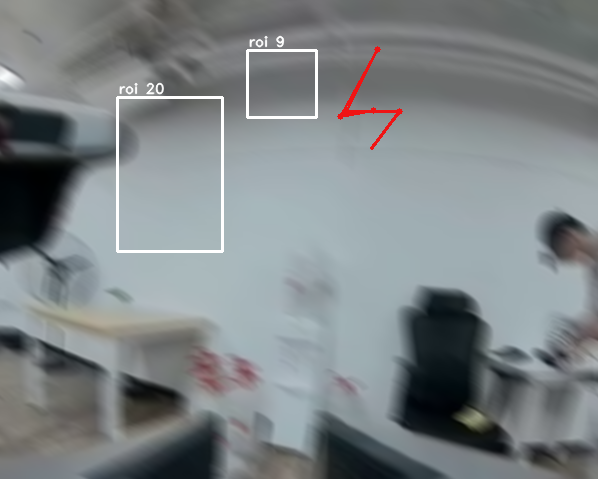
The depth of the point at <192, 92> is 257 cm.
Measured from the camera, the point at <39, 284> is 193 cm away.
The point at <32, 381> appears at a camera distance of 113 cm.
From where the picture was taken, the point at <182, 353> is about 193 cm away.
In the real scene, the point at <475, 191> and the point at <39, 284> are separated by 390 cm, point to point.
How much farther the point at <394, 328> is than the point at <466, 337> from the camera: 22 cm.
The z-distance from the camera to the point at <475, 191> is 179 cm.
